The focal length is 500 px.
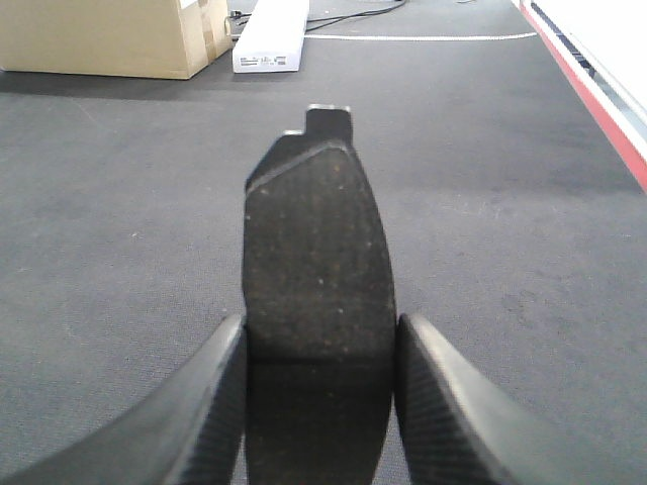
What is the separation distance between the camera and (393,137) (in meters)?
0.794

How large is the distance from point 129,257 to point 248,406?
481 mm

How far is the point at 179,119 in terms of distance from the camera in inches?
34.66

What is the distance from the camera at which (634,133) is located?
0.787 m

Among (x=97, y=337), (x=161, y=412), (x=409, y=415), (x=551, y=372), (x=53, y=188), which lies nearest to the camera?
(x=161, y=412)

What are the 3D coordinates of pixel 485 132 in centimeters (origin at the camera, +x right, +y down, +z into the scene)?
(26.0, -14.9, 79.7)

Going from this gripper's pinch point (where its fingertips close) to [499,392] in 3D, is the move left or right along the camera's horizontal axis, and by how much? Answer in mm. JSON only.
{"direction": "right", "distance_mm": 29}

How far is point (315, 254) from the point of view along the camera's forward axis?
114mm

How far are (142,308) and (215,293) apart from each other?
0.071m

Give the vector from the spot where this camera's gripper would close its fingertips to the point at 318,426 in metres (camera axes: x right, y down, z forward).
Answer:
(-0.001, 0.020, 0.003)

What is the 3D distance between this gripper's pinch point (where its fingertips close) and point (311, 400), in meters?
0.013

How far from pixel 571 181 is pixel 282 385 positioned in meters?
0.650

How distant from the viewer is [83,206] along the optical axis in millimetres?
653

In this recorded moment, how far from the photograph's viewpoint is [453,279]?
1.675ft

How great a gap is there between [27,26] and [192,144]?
56.4cm

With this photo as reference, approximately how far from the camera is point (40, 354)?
448 millimetres

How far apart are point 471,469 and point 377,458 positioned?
65 mm

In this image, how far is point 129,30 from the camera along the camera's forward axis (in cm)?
101.3

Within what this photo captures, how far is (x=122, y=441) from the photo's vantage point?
6.8cm

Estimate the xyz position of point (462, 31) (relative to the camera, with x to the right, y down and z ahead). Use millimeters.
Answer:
(361, -502, 1294)

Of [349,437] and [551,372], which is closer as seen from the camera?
[349,437]

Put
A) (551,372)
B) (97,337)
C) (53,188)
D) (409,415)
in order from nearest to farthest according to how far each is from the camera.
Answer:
(409,415) → (551,372) → (97,337) → (53,188)

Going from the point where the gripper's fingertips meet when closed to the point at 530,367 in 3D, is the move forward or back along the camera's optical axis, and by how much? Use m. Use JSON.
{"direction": "forward", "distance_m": 0.297}

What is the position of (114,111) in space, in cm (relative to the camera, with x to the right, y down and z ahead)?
(-38.0, -21.1, 92.3)

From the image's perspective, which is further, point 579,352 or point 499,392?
point 579,352

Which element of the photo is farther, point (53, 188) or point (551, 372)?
point (53, 188)

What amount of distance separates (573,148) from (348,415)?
2.423 ft
